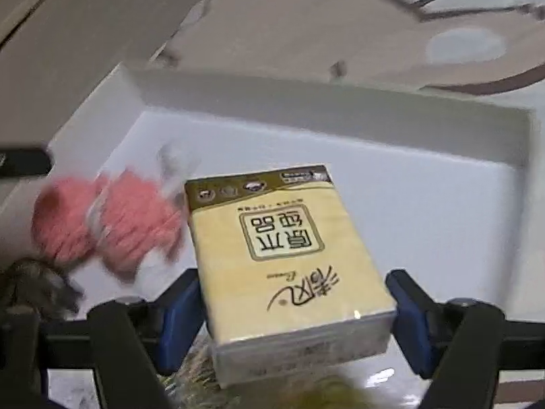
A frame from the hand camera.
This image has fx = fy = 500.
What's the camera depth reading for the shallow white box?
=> The shallow white box lies at roughly 29.9 centimetres from the camera.
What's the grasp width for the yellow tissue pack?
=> The real width of the yellow tissue pack is roughly 4.3 centimetres.
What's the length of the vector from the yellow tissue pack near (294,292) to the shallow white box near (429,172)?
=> The vector from the yellow tissue pack near (294,292) to the shallow white box near (429,172) has a length of 20.0 centimetres.
